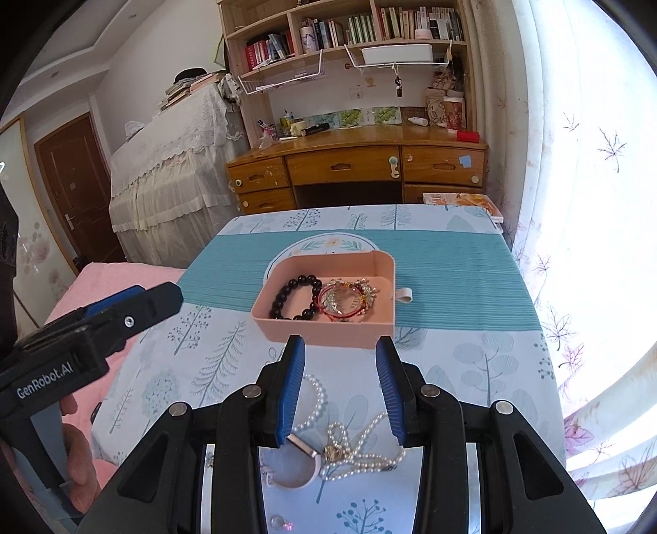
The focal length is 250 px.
Taking the surface at 332,218 as the reference, how far behind it is the surface at 177,137 in depth?
Approx. 0.532 m.
Give me the range from the camera to the surface at 200,405.
Approx. 0.259 m.
How far apart are the surface at 351,421 and the surface at 333,76 in real space, point to point?
Approx. 1.611 m.
